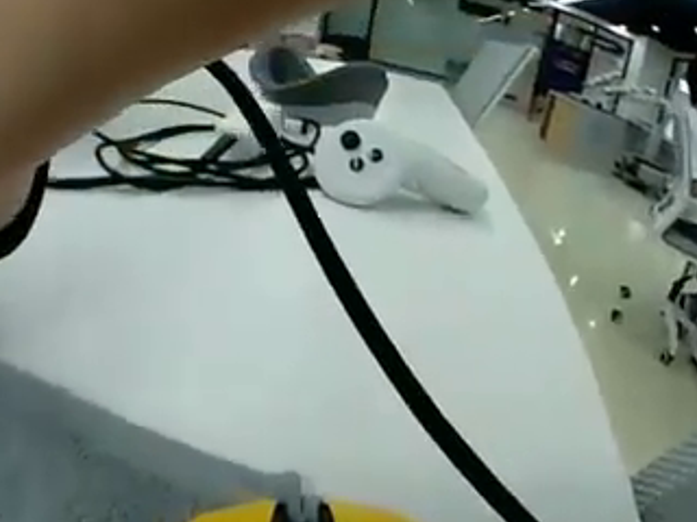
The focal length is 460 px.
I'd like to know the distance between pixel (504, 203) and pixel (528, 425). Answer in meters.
0.285
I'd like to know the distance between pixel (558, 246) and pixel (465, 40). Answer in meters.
3.887
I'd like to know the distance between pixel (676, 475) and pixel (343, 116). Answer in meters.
0.429
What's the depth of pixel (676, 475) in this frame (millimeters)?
140
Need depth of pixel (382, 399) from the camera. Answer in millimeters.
172
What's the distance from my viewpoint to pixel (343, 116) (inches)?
18.4
